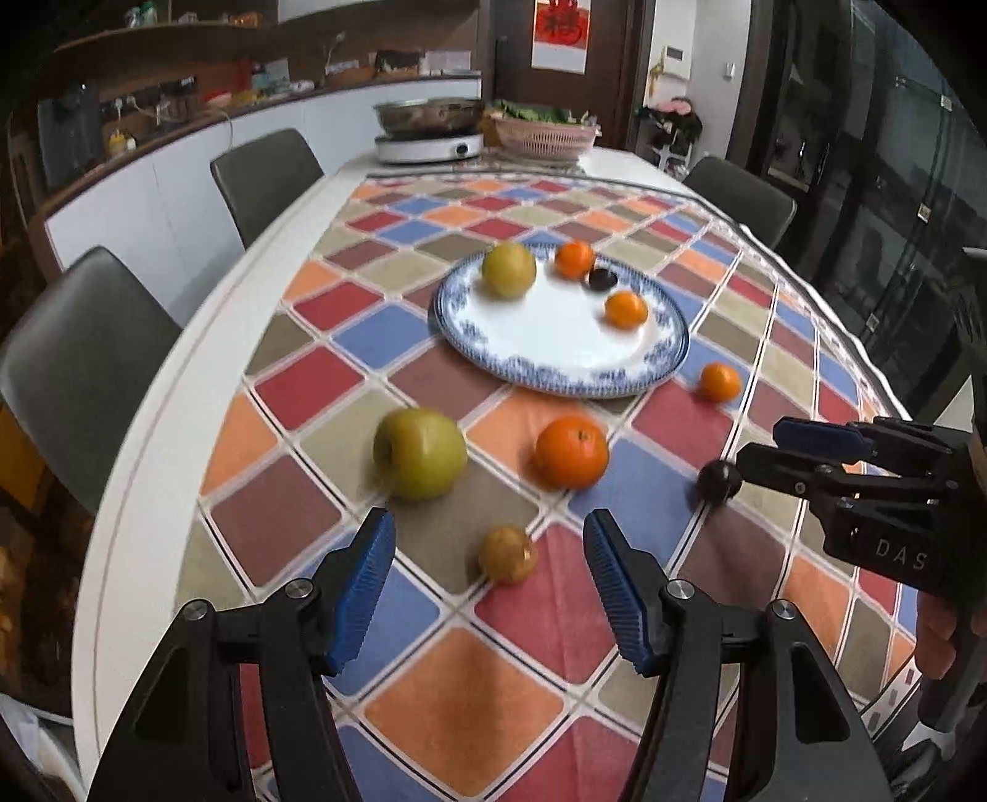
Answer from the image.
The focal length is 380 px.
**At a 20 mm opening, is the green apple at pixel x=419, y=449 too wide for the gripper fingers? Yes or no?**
Yes.

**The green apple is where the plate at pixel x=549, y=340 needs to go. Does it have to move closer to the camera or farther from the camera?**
closer

